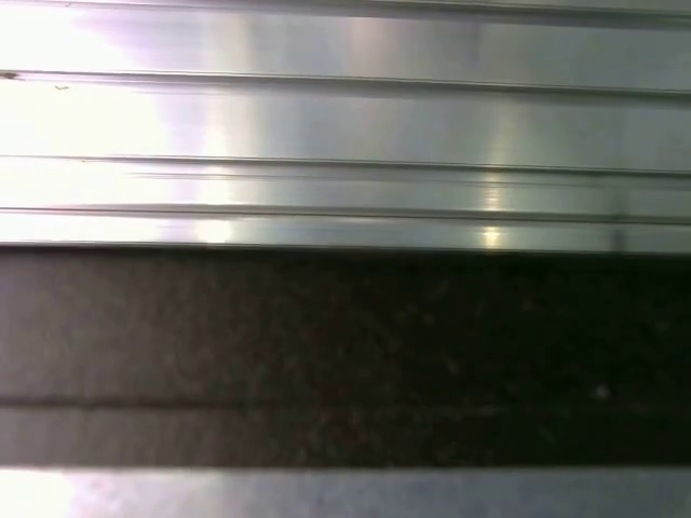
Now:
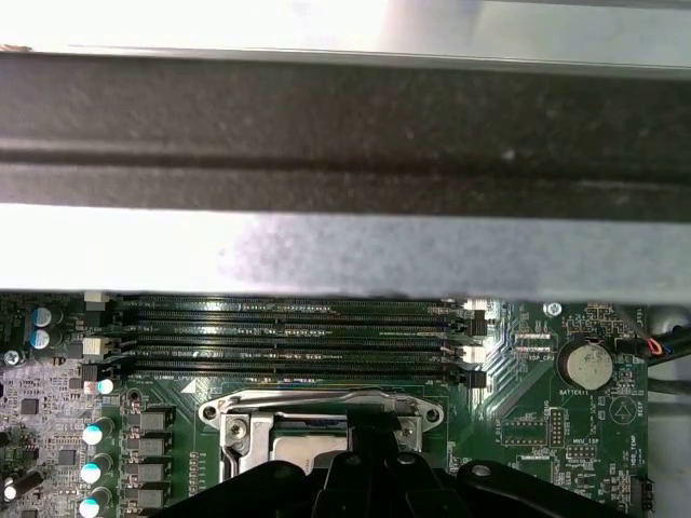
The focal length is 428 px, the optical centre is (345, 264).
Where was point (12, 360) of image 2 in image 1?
out of view
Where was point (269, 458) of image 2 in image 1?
out of view
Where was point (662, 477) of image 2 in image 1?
out of view
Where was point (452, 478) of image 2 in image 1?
out of view
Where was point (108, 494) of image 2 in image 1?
out of view
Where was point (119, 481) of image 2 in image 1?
out of view
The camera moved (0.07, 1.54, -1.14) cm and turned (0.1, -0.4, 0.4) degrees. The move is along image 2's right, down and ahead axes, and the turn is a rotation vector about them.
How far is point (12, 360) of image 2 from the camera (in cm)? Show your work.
Match in image 1: out of view, so can't triangulate
Estimated depth ≈ 17.5 cm
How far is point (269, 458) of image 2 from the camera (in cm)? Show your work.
Match in image 1: out of view, so can't triangulate
Estimated depth ≈ 17.4 cm
